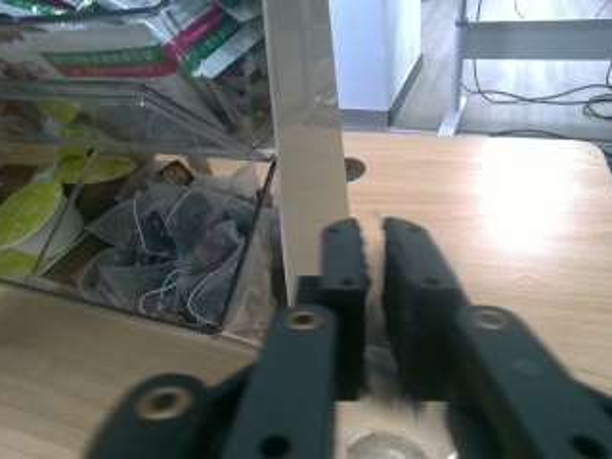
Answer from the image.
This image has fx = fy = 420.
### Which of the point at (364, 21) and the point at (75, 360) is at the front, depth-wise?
The point at (75, 360).

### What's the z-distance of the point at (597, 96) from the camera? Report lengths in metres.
1.73 m.

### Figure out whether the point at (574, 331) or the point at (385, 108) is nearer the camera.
The point at (574, 331).

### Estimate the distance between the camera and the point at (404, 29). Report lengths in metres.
1.93 m.

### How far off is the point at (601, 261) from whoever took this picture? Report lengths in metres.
0.28 m.

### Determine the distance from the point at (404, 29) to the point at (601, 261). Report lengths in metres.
1.93 m.

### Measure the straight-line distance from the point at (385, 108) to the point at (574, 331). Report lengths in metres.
1.68 m.

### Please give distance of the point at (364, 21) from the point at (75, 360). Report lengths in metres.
1.65 m.

